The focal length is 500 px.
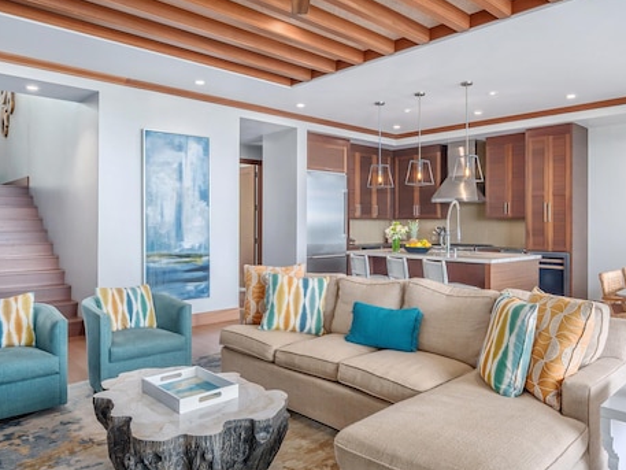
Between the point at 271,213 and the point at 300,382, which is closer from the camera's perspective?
the point at 300,382

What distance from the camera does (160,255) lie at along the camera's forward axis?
590 centimetres

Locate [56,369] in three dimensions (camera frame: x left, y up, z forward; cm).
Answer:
(171, -90, 348)

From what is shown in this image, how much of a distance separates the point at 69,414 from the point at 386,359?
219 centimetres

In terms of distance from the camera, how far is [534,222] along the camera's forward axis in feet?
23.4

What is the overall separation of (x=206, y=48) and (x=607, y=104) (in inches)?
194

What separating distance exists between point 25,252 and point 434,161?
6349mm

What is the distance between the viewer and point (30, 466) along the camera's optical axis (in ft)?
8.97

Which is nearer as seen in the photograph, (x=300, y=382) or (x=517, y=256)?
(x=300, y=382)

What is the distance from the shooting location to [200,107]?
20.8 ft

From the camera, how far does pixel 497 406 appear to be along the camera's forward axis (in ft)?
7.01

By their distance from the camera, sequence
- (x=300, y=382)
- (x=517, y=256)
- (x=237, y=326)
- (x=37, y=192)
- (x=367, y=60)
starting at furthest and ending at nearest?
1. (x=37, y=192)
2. (x=517, y=256)
3. (x=367, y=60)
4. (x=237, y=326)
5. (x=300, y=382)

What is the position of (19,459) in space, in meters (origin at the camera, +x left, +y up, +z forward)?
(1.59, -1.23, 2.82)

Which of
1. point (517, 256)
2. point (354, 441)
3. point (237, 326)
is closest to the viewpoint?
point (354, 441)

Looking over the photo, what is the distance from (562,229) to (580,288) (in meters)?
0.93

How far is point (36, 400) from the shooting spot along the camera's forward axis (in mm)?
3397

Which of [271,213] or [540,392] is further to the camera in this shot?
[271,213]

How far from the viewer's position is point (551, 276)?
7.00m

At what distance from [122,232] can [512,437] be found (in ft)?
15.8

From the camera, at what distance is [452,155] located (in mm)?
8380

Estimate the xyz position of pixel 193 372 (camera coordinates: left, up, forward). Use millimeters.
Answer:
(653, -757, 2805)

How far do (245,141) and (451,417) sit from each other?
7281 mm

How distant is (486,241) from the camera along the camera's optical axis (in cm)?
836
